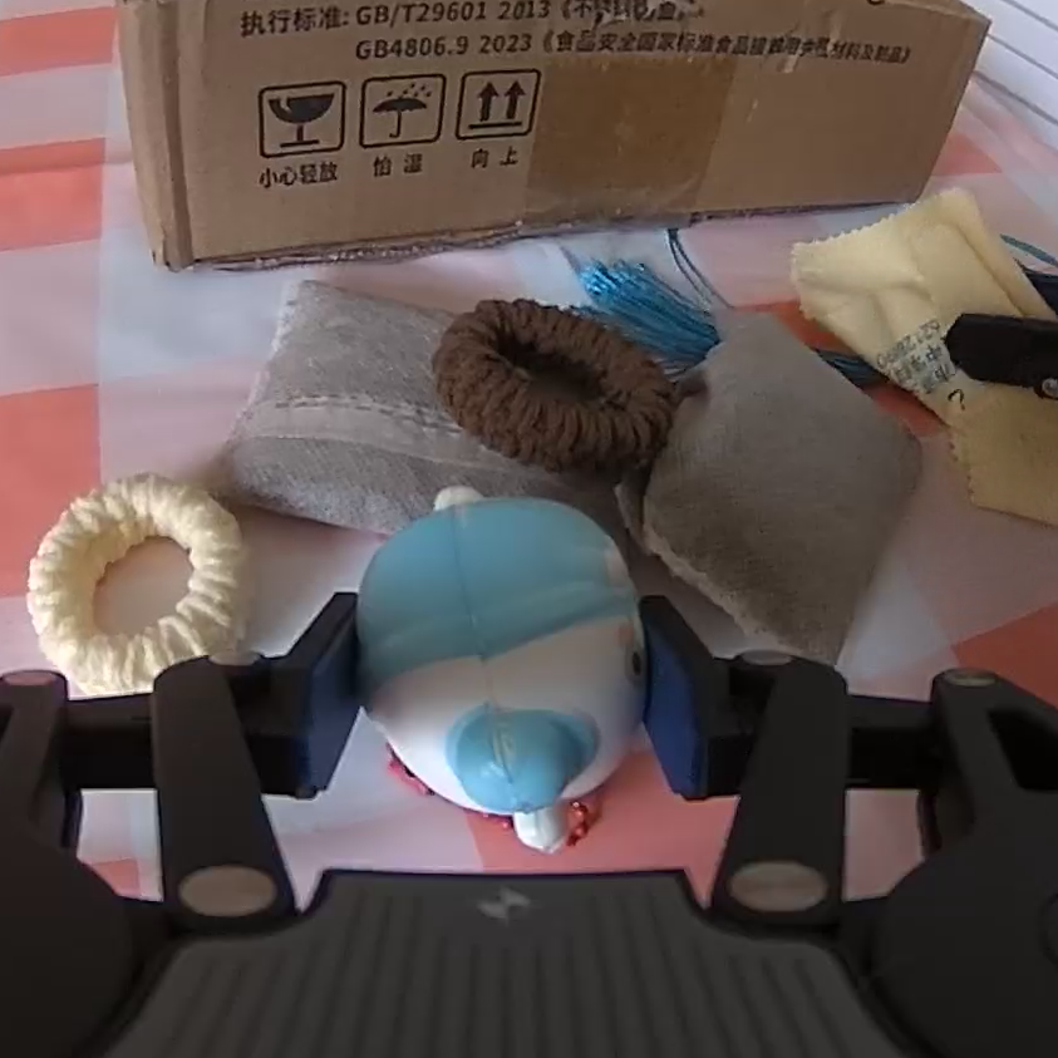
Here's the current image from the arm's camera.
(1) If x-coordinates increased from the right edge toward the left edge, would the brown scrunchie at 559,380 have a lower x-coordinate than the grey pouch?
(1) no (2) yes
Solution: 1
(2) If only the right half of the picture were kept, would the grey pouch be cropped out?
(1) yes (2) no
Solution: 2
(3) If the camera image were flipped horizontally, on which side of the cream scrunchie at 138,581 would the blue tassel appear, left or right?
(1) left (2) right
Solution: 1
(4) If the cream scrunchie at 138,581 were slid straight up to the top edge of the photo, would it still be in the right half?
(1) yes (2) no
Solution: 2
